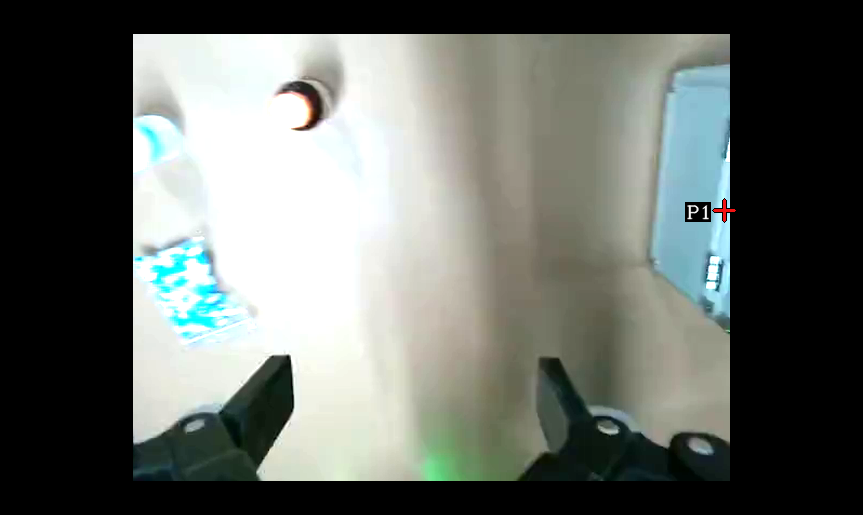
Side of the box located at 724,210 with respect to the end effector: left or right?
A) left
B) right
B
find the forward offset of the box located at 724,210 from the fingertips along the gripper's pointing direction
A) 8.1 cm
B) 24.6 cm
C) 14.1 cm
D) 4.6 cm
B
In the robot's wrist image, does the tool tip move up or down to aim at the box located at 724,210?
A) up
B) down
A
